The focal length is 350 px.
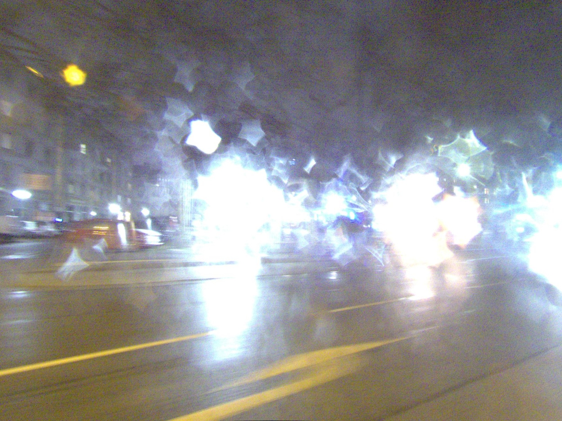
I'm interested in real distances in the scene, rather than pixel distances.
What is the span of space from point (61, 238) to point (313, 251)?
10855 mm

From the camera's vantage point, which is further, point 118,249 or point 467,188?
point 467,188

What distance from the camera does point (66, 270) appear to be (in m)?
9.07

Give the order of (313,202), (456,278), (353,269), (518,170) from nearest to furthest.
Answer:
(456,278), (353,269), (313,202), (518,170)

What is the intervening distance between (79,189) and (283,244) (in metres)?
43.2

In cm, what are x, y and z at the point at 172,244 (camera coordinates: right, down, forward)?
(-522, 157, 1653)

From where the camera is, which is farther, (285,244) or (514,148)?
(514,148)

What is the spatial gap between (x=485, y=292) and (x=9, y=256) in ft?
45.3

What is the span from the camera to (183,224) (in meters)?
17.2

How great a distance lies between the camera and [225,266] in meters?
10.8

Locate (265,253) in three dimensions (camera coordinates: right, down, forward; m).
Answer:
(-0.63, 1.71, 14.12)

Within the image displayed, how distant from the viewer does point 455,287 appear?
7508mm

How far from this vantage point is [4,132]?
33276mm

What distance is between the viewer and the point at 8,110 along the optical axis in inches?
1312

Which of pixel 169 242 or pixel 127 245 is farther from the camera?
pixel 169 242

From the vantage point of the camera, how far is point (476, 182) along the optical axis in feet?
93.5

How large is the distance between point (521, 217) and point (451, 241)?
1418 centimetres

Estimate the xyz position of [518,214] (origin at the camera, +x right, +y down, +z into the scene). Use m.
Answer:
(24.70, 0.45, 36.50)

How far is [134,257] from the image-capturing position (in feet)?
37.4

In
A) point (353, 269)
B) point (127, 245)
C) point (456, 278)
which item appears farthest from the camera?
point (127, 245)

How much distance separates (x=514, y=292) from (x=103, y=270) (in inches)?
381

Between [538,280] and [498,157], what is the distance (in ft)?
103

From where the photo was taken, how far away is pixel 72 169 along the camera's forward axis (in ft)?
153
